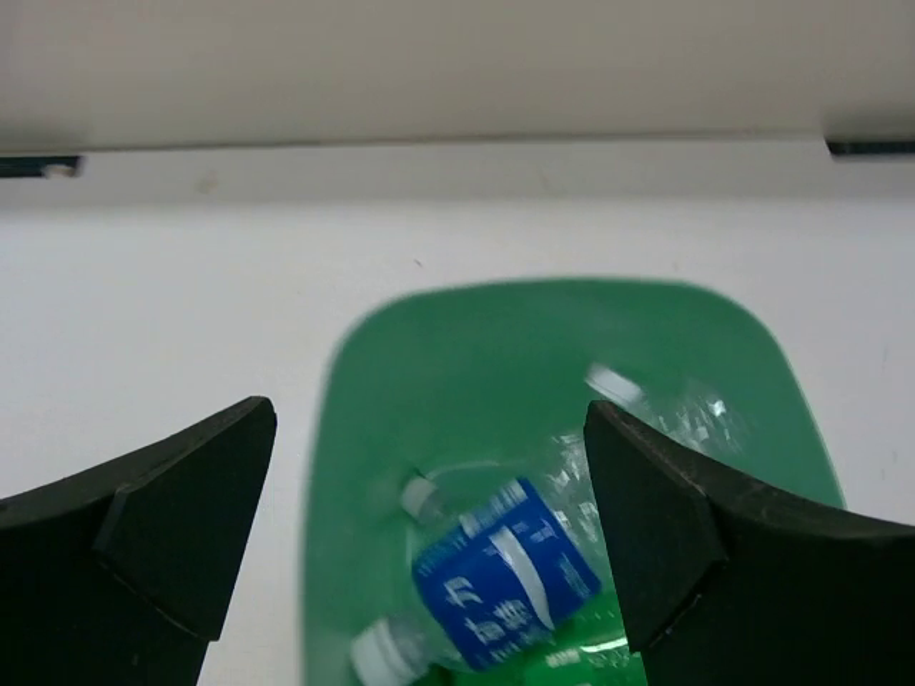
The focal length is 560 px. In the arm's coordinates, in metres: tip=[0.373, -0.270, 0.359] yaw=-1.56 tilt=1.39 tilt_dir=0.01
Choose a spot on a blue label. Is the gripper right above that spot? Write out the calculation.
Blue label: at (503, 578)
Spot straight below the gripper: (422, 573)
Gap right in the image ≈ 0.035 m
Gap up in the image ≈ -0.027 m
Image right, in the arm's axes = (cos(yaw), sin(yaw)) = (cos(-1.56), sin(-1.56)) = (0.011, -1.000)
Image up, in the arm's axes = (-sin(yaw), cos(yaw)) = (1.000, 0.011)
Move = gap right × image right + gap up × image up = 0.035 × (0.011, -1.000) + (-0.027) × (1.000, 0.011) = (-0.027, -0.035) m
Goal = tip + move = (0.373, -0.270) + (-0.027, -0.035) = (0.346, -0.305) m
Length of the move = √((-0.027)² + (-0.035)²) = 0.044 m
Lined up (within 0.02 m)? 0.044 ≥ 0.02, so no
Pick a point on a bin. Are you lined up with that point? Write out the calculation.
Bin: at (455, 378)
Spot straight below the gripper: (422, 573)
Gap right in the image ≈ 0.016 m
Gap up in the image ≈ 0.083 m
Image right, in the arm's axes = (cos(yaw), sin(yaw)) = (cos(-1.56), sin(-1.56)) = (0.011, -1.000)
Image up, in the arm's axes = (-sin(yaw), cos(yaw)) = (1.000, 0.011)
Move = gap right × image right + gap up × image up = 0.016 × (0.011, -1.000) + 0.083 × (1.000, 0.011) = (0.083, -0.015) m
Goal = tip + move = (0.373, -0.270) + (0.083, -0.015) = (0.456, -0.285) m
Length of the move = √(0.083² + (-0.015)²) = 0.084 m
Lined up (within 0.02 m)? 0.084 ≥ 0.02, so no
